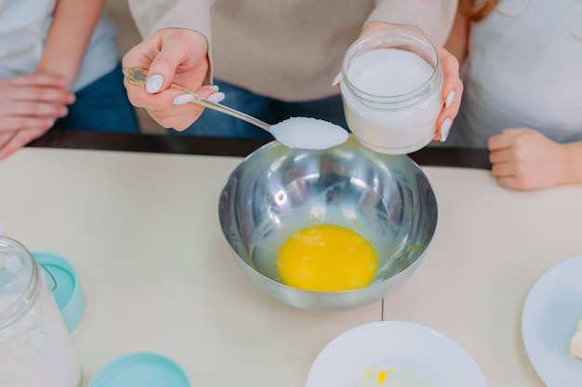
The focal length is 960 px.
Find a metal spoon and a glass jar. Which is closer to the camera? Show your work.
Metal spoon: pixel (275, 130), depth: about 83.2 cm
Glass jar: pixel (392, 89), depth: about 75.1 cm
Depths: 75.1 < 83.2
Closer to the camera: glass jar
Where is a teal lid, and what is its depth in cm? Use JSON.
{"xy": [63, 286], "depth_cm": 84.0}
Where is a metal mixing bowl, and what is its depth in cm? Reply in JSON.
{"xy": [328, 200], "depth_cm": 89.7}
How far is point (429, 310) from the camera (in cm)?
81.9
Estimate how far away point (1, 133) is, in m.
0.959
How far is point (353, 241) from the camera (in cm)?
85.6
